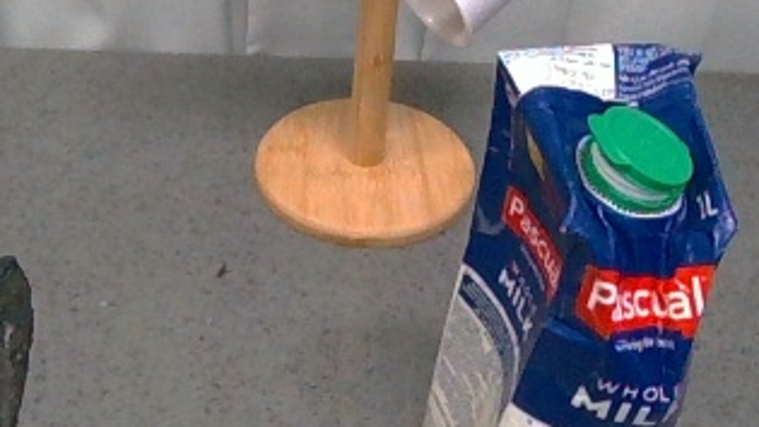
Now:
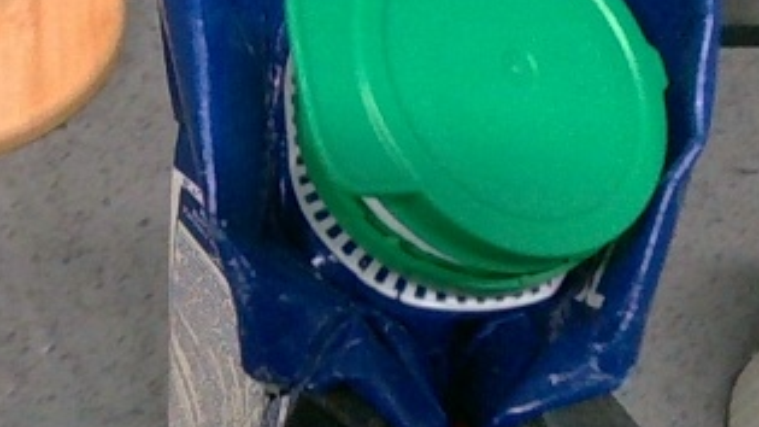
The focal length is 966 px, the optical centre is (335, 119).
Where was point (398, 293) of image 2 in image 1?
moved
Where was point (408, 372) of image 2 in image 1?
on the gripper
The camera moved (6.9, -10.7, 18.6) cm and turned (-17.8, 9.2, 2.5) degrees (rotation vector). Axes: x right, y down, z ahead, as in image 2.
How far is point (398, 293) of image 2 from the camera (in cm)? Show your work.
In image 1: it moved, so can't triangulate
Estimated depth ≈ 7.7 cm
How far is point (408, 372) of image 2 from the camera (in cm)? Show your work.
In image 1: it moves with the camera, so can't triangulate
Estimated depth ≈ 7.7 cm
